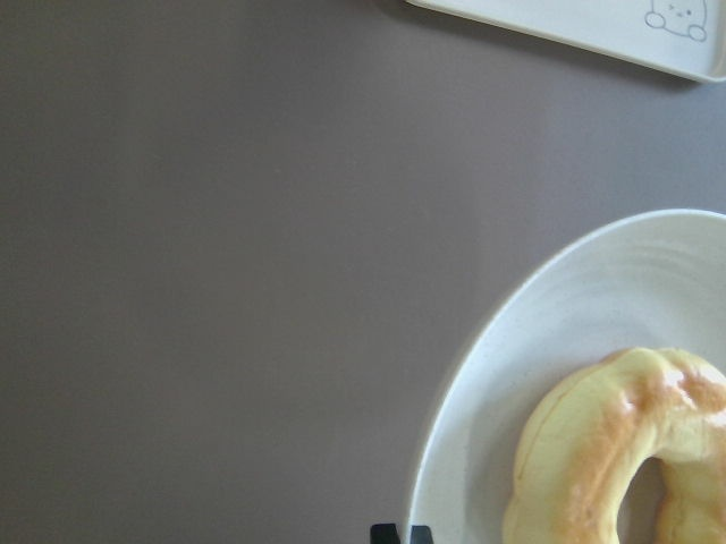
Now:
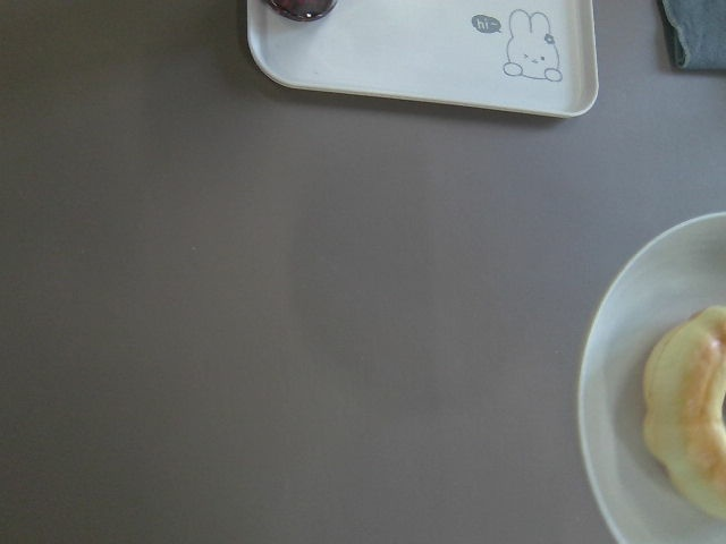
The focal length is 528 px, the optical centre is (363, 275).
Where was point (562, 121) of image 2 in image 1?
[697, 86]
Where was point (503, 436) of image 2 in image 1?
hidden
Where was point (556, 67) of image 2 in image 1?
[701, 25]
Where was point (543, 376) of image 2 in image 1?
hidden
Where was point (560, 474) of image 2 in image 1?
hidden
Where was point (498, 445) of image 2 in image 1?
hidden
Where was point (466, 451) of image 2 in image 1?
hidden
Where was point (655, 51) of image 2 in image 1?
out of view
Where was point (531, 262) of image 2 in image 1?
hidden
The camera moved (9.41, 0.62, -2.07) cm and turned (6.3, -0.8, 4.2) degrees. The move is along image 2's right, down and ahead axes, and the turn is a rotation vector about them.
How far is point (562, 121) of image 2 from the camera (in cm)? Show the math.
In image 1: (697, 86)
Lens distortion: small
Without the rotation = (697, 86) rotated by (-6.3, 0.8, -4.2) degrees = (683, 125)
Shift in x = 683 − 562 = 121 px
Pixels from centre = 683 − 363 = 320 px
Depth = (focal length × move right − pixels from centre × move ahead) ÷ shift = (528 × 9.41 − 320 × (-2.07)) ÷ 121 = (4968.48 − (-662.4)) ÷ 121 = 5630.88 ÷ 121 = 46.5 cm
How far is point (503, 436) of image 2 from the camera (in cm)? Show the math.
In image 1: hidden, so can't triangulate
Estimated depth ≈ 41.3 cm
